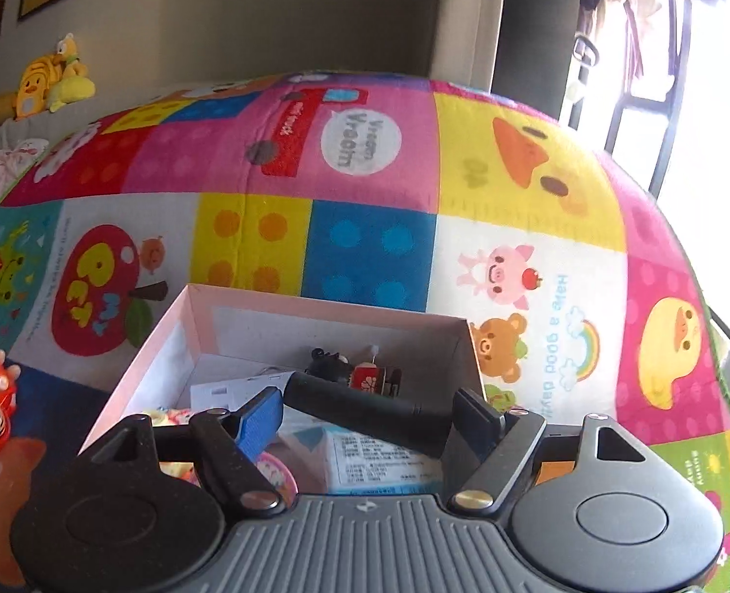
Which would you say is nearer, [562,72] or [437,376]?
[437,376]

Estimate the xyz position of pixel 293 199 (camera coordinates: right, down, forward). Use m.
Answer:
(-0.057, -0.078, 0.281)

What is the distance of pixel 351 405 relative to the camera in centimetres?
12.7

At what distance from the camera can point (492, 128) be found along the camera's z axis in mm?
317

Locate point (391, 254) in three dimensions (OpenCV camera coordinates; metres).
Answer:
(0.020, -0.033, 0.281)

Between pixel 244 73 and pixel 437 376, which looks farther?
pixel 244 73

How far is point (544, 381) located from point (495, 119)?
0.850 feet

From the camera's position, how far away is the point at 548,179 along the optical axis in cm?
29.5

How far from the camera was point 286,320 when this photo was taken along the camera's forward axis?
239 millimetres

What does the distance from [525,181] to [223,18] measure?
1.073 m

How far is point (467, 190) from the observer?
28.7 centimetres

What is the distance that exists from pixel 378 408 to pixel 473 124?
0.989 ft

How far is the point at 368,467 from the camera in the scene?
163 millimetres

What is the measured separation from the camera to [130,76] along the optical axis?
2.841 ft

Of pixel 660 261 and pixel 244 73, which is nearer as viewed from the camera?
pixel 660 261

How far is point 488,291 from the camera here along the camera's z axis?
28.2 cm

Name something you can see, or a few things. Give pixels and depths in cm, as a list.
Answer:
- black cylinder (361,417): 12.5 cm
- open cardboard box (176,319): 21.6 cm

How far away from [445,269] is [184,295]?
0.195 meters
